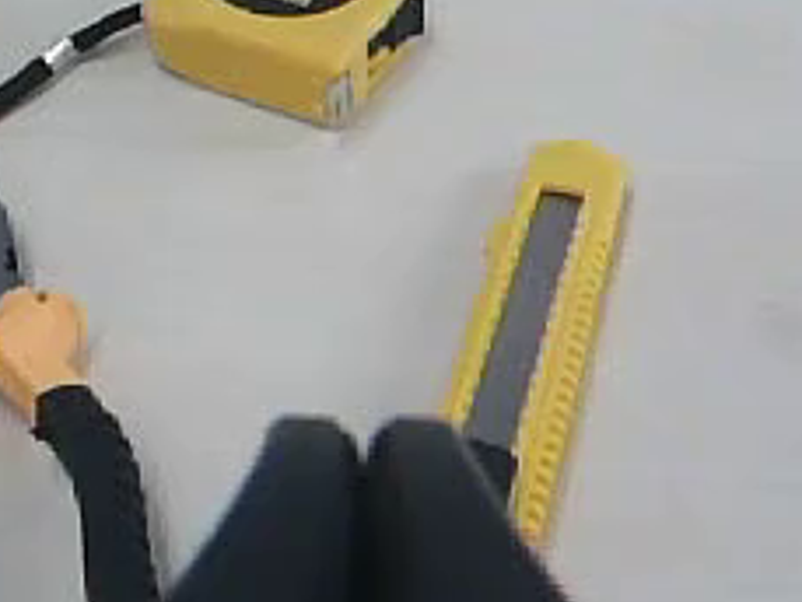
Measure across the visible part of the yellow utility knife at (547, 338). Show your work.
True span ≈ 2.5 cm
Endpoints: (471, 318), (596, 352)
Span in pixels = √((596 − 471)² + (352 − 318)²) = 130 px
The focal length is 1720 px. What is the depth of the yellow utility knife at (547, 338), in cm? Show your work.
Depth = focal length × true span ÷ span in pixels = 1720 × 2.5 ÷ 130 = 33.1 cm
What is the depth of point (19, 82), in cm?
40.9
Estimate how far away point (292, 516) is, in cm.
9.9
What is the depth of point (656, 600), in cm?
29.8
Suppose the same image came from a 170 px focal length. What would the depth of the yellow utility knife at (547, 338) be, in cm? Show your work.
Depth = focal length × true span ÷ span in pixels = 170 × 2.5 ÷ 130 = 3.3 cm
